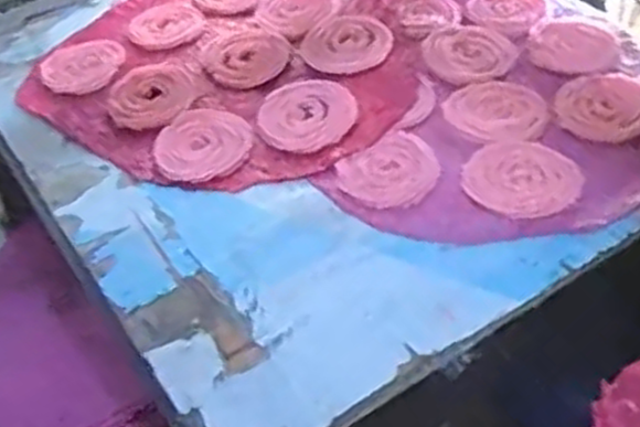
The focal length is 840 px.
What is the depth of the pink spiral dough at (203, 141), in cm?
70.3
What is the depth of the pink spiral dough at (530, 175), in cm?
64.6
